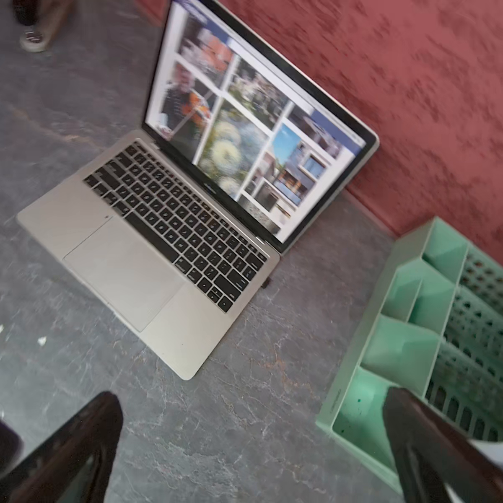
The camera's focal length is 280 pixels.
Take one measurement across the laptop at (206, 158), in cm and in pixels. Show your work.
True size ≈ 35.9 cm
Opposite edges: (96, 295), (286, 60)
Size in pixels = sqrt((286 - 96)^2 + (295 - 60)^2) = 302 px
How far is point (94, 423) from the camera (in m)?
0.081
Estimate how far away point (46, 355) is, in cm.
33.5
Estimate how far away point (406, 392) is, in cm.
9.0
